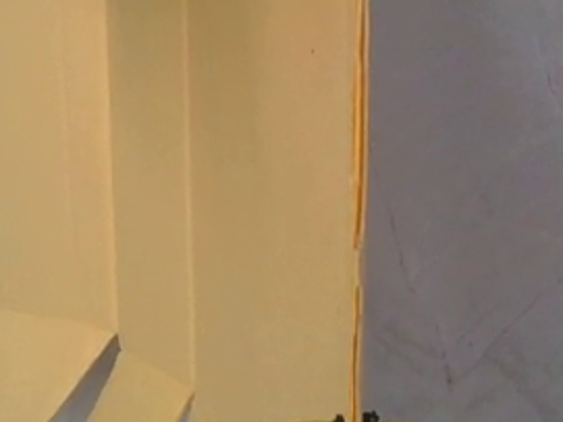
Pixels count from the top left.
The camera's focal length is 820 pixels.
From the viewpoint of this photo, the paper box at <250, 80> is 0.14 meters away.
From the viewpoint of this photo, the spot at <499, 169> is 0.32 meters away.
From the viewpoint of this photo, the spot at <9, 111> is 0.23 meters away.
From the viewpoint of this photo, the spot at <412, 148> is 0.32 meters away.
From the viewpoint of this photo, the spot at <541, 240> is 0.32 meters away.
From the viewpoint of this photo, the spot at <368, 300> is 0.31 meters away.
